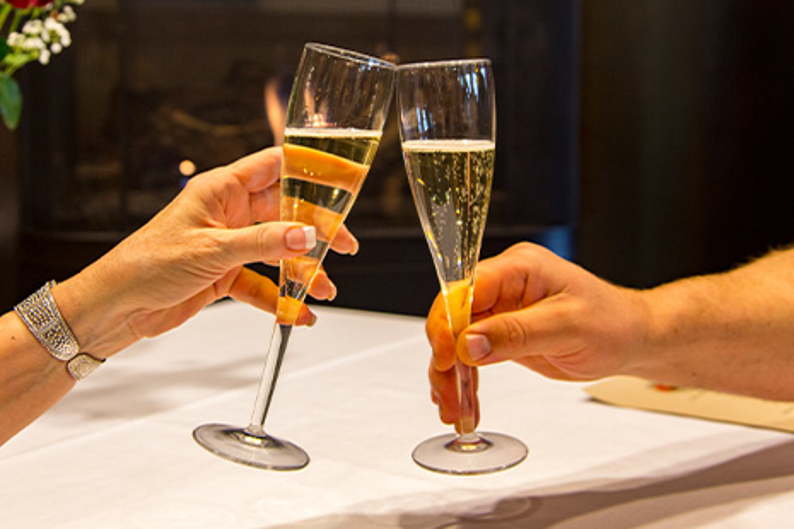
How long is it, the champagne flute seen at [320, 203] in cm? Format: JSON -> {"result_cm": 23.2}
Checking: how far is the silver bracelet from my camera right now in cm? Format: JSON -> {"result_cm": 82.2}
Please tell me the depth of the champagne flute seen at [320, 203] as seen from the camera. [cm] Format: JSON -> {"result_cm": 82.0}
